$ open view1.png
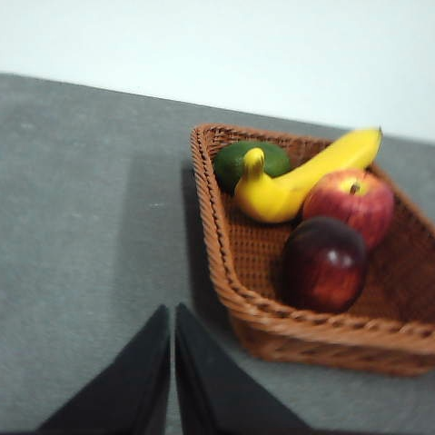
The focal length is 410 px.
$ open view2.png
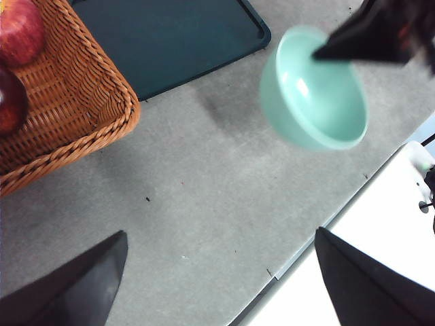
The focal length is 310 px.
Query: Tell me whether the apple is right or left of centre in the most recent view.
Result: left
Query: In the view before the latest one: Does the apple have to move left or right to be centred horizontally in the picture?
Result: left
